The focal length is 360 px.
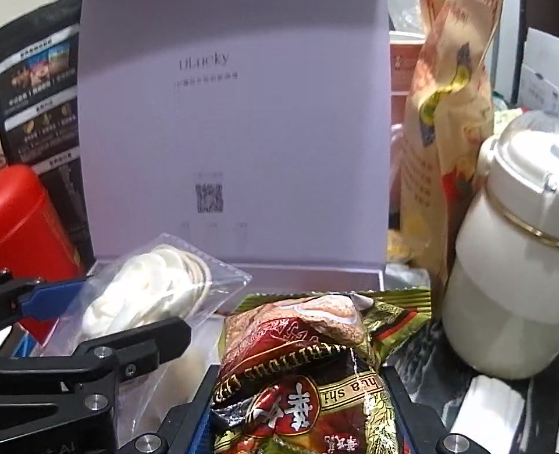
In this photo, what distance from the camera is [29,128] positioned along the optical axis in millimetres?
235

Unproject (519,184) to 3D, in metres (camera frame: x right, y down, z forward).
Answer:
(0.107, -0.023, 0.135)

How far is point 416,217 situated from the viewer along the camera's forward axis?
0.209 m

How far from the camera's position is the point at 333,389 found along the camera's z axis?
8.1cm

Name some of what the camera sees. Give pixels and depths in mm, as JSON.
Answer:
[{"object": "open lavender gift box", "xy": [310, 275], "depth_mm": 225}, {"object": "cream thermos jar", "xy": [530, 261], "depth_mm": 138}, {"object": "red canister", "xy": [2, 232], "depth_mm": 184}, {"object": "orange peanut bag", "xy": [455, 115], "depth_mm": 168}]

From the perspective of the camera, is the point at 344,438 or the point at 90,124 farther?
the point at 90,124

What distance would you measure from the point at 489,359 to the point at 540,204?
107mm

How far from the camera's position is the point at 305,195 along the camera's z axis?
211mm

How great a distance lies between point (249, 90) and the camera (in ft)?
0.667

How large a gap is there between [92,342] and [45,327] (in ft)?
0.465

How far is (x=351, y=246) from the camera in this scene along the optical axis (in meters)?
0.214

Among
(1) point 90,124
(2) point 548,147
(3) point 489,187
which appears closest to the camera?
(2) point 548,147

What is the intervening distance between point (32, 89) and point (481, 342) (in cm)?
37.5

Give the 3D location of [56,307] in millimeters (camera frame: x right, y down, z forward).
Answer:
(-111, 36, 149)

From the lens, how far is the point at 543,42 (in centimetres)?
45.0

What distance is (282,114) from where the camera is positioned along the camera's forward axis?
7.96 inches

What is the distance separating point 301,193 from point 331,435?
15.4cm

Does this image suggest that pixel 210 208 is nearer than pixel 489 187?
No
